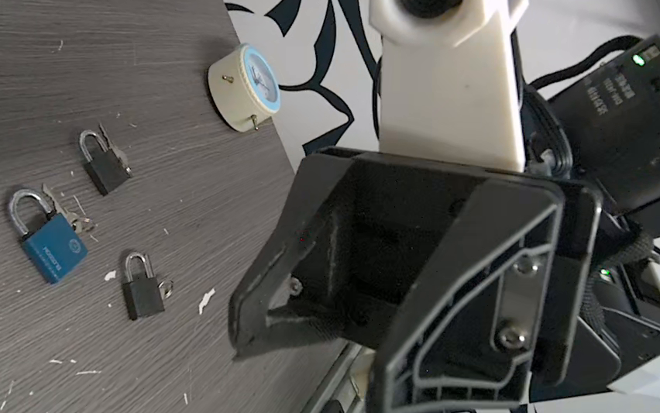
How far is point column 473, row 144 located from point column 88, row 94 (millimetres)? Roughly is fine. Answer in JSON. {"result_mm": 351}
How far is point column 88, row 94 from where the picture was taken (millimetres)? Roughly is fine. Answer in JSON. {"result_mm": 422}
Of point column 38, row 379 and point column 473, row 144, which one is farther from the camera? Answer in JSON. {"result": "point column 38, row 379"}
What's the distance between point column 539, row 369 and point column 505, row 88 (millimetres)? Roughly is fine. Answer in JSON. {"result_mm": 87}
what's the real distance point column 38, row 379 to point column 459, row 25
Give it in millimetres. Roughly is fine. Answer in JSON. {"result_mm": 305}
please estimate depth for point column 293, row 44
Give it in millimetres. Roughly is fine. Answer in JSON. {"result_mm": 757}
